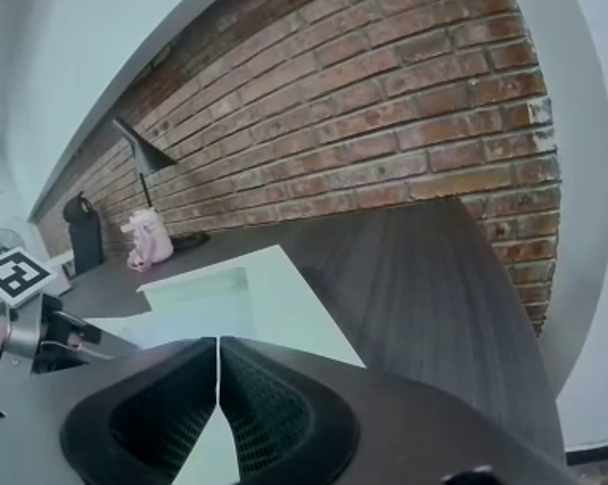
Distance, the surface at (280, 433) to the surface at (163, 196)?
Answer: About 101.8 cm.
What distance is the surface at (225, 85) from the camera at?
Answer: About 59.0 cm.
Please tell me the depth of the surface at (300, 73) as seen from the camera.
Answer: About 52.4 cm.
